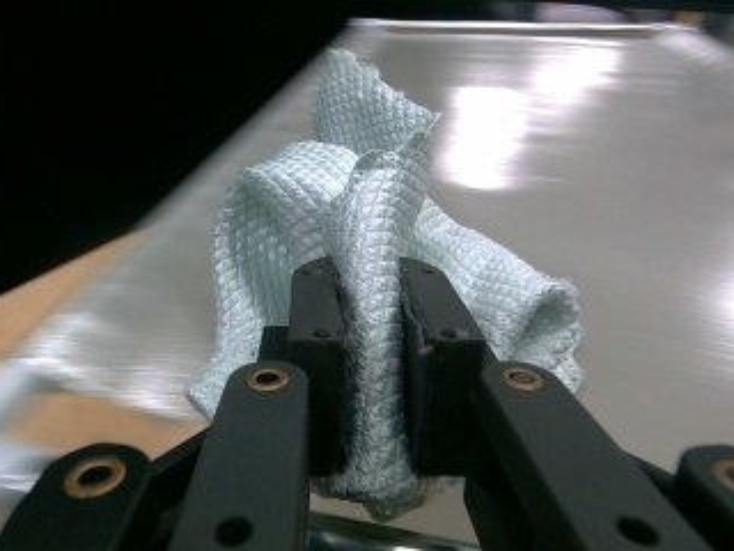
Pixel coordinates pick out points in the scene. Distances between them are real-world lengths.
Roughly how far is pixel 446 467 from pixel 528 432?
2.2cm

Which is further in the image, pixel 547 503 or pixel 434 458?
pixel 434 458

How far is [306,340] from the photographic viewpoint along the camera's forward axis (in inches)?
2.99

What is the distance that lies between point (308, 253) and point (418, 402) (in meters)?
0.05

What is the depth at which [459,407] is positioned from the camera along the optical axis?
7.8cm

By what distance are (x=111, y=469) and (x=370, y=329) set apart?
0.146ft

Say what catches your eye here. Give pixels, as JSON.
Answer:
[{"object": "cloth", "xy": [356, 242]}]

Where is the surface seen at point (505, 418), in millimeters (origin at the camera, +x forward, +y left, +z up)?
(65, -17, -18)

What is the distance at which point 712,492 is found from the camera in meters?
0.06

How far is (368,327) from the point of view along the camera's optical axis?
0.281 feet

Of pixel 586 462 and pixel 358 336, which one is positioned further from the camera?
pixel 358 336

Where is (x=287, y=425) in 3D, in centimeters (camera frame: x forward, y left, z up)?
(6.1, 1.0, -1.9)

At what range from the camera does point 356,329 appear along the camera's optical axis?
86 mm

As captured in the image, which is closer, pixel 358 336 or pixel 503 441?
pixel 503 441

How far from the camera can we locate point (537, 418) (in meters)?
0.07

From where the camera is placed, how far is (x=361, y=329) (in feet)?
0.28

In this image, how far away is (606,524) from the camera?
5.0 centimetres
